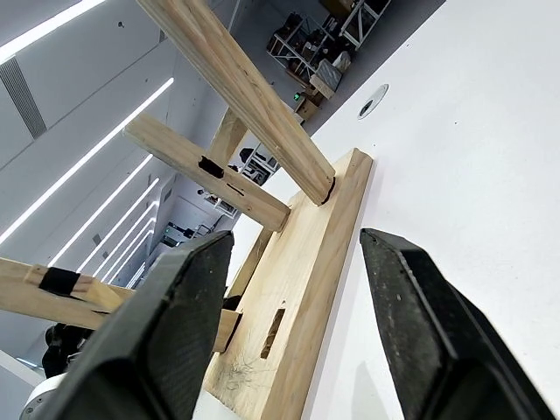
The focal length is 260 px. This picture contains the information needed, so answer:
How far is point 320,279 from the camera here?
0.649 ft

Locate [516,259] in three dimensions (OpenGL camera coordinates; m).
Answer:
(0.092, -0.014, -0.107)

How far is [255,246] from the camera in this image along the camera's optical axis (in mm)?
409

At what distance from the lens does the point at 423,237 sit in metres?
0.15

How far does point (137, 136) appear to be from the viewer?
0.28 m

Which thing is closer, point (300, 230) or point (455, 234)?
point (455, 234)

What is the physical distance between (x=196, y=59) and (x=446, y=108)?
0.619 feet

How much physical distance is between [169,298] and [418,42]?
0.39 m

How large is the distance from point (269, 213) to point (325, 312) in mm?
159

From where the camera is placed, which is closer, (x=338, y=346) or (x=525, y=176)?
(x=525, y=176)

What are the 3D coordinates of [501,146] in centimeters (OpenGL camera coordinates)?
(11.3, 4.1, -14.1)

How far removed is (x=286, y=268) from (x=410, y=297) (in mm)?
184

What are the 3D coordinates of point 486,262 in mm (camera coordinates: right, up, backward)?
(87, -17, -117)

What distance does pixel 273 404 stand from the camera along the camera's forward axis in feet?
0.53

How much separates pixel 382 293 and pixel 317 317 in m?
0.11

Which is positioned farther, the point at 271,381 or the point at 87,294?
the point at 87,294

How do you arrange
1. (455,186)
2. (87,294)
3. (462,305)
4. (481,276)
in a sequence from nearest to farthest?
1. (462,305)
2. (481,276)
3. (455,186)
4. (87,294)

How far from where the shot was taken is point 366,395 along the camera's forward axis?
5.19 inches

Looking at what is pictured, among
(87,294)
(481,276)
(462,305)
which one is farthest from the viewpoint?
(87,294)

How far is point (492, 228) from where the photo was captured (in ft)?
0.40

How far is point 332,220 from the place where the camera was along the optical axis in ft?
0.72

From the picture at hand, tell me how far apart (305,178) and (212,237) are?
161mm

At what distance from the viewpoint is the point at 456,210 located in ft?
0.47
